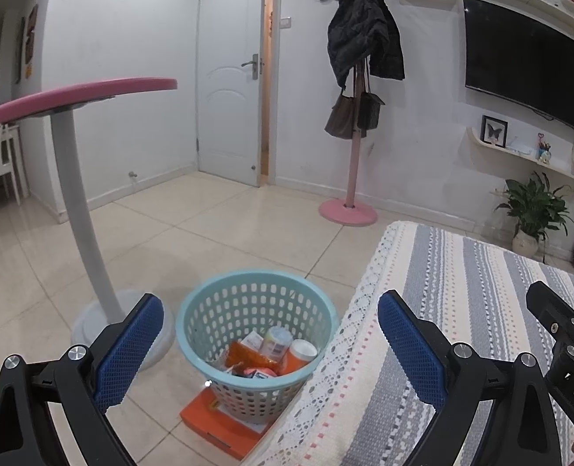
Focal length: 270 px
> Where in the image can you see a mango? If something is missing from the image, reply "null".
null
> Need to know the nearer one: the pink coat rack or pixel x=349, y=384. If something is missing from the image, reply "null".
Pixel x=349, y=384.
> Find an orange flat box. Give the pixel, then the depth in cm. If something is missing from the image, reply "null".
x=223, y=421, 47.5 centimeters
> Give a pixel on the light blue plastic basket, and its distance along the optical axis in cm. If something is missing from the image, reply "null".
x=228, y=303, 54.0 centimeters
> Is pixel x=418, y=72 nearer to the point the photo was taken from than the pink-topped stand table? (Y/N)
If something is missing from the image, reply "null".
N.
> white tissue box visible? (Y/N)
N.
